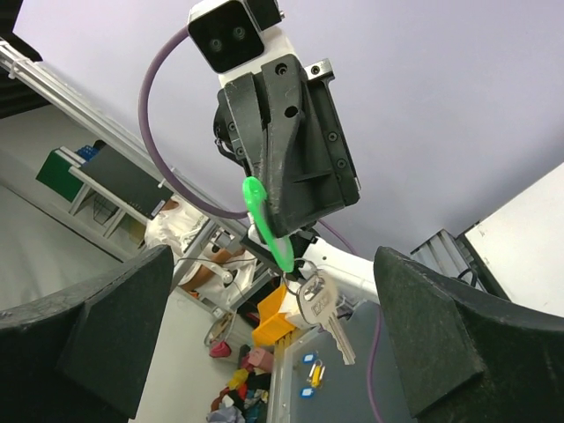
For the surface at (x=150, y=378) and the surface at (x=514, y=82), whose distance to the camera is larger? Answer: The surface at (x=150, y=378) is the more distant one.
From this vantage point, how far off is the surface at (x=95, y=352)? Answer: About 8.5 cm.
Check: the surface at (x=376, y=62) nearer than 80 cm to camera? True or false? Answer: True.
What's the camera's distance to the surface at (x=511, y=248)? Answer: The camera is 59.5 cm from the surface at (x=511, y=248).
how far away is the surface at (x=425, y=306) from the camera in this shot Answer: It's roughly 9.9 cm from the lens.
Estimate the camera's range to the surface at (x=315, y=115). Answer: It's 21.7 cm away.
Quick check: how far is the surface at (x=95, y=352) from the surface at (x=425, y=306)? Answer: Somewhere around 8.9 cm.
